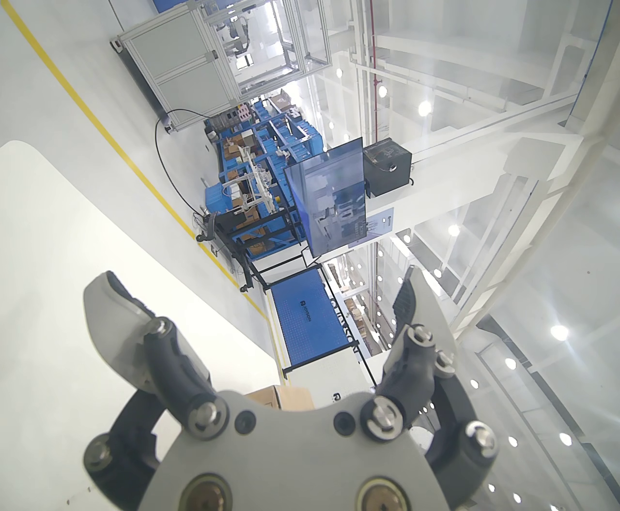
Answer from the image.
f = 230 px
**Question:** Estimate depth: the point at (124, 167). (Unit: cm) Roughly is fine.
**Answer:** 157 cm.

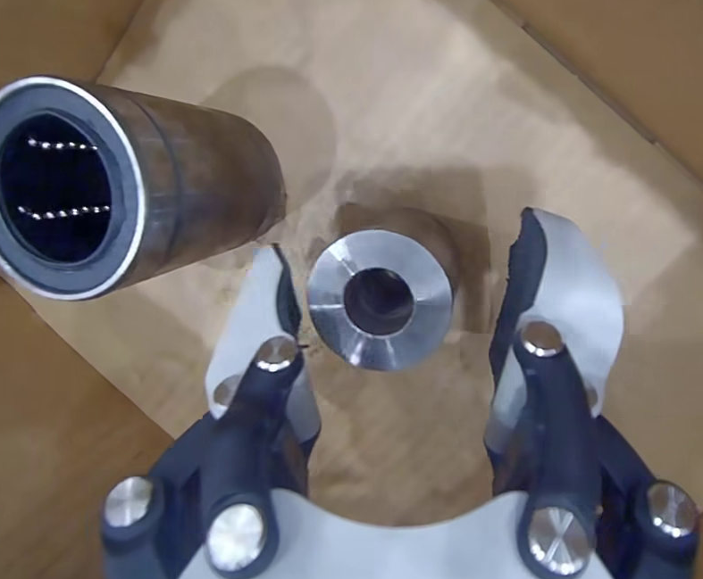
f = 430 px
**Question:** Estimate depth: the point at (447, 163). (Unit: cm) Roughly is fine.
**Answer:** 14 cm.

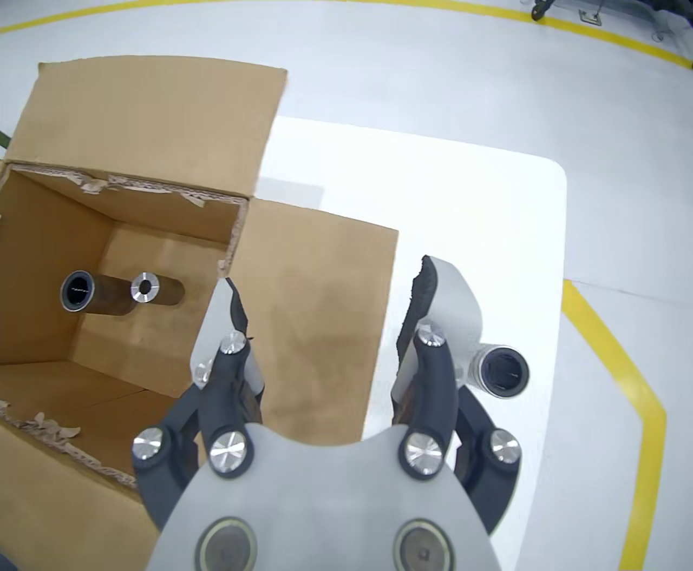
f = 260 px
**Question:** Estimate depth: the point at (81, 486). (Unit: cm) Roughly is fine.
**Answer:** 17 cm.

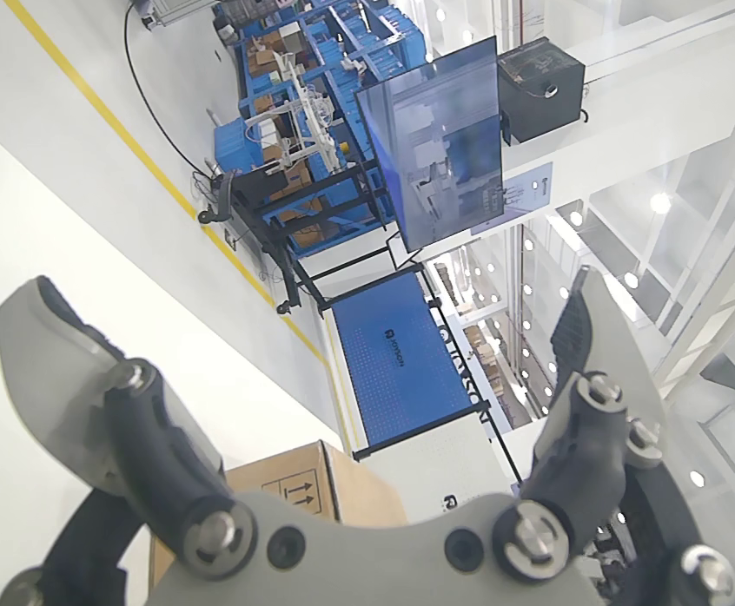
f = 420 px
**Question:** Estimate depth: the point at (134, 88). (Unit: cm) Roughly is fine.
**Answer:** 205 cm.

